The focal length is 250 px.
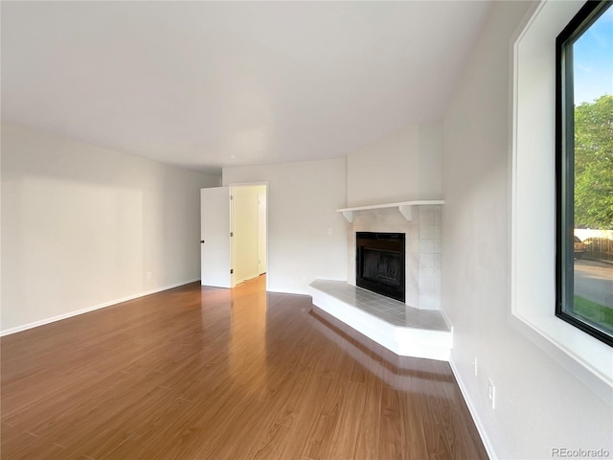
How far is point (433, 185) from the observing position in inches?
111

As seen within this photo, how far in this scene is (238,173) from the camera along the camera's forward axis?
16.6 ft

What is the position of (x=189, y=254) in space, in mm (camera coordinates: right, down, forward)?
(-2631, 548, 5531)

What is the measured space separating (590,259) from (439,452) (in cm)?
126

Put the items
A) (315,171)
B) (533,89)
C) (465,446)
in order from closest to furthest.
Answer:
(533,89) → (465,446) → (315,171)

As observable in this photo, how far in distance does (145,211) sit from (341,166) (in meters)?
3.64

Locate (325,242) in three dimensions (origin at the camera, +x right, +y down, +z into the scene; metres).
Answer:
(0.34, 0.24, 4.48)

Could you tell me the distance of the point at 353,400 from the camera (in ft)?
5.83

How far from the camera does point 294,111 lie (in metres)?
2.59

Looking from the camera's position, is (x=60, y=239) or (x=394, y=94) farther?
(x=60, y=239)

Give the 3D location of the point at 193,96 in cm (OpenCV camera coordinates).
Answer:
(-103, -122, 225)

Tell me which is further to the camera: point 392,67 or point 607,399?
point 392,67

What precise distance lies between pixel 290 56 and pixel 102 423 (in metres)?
2.74

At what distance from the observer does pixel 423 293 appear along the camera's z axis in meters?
2.82

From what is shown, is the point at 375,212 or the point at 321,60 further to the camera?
the point at 375,212

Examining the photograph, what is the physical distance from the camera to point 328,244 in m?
4.46

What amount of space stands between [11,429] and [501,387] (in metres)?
2.88

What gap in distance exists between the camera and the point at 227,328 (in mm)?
3078

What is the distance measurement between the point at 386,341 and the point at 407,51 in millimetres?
2523

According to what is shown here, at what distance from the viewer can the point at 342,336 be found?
9.31 ft

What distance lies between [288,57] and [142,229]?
13.4ft

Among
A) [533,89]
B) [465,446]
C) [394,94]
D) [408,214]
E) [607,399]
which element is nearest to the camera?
[607,399]

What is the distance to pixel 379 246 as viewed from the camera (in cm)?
344
